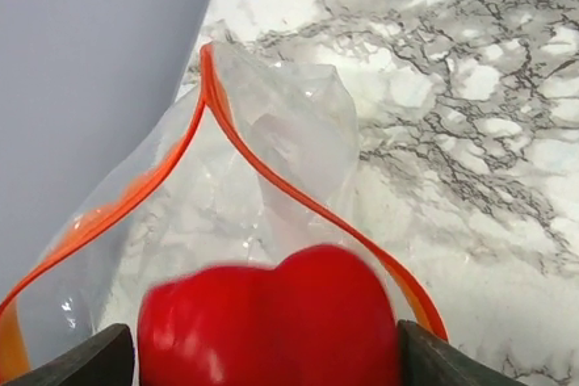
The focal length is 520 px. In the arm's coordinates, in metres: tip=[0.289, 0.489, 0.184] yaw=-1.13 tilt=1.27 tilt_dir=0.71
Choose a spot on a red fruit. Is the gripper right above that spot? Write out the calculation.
Red fruit: at (269, 366)
Spot straight below the gripper: (262, 336)
Error right in the picture ≈ 0.020 m
Error up in the picture ≈ -0.012 m
Picture right, in the arm's axes = (cos(yaw), sin(yaw)) = (cos(-1.13), sin(-1.13)) = (0.427, -0.904)
Picture up, in the arm's axes = (-sin(yaw), cos(yaw)) = (0.904, 0.427)
Move = error right × picture right + error up × picture up = 0.020 × (0.427, -0.904) + (-0.012) × (0.904, 0.427) = (-0.002, -0.023) m
New position = tip + move = (0.289, 0.489) + (-0.002, -0.023) = (0.287, 0.466) m
Distance to move = √((-0.002)² + (-0.023)²) = 0.023 m
Lined up (within 0.02 m)? 0.023 ≥ 0.02, so no
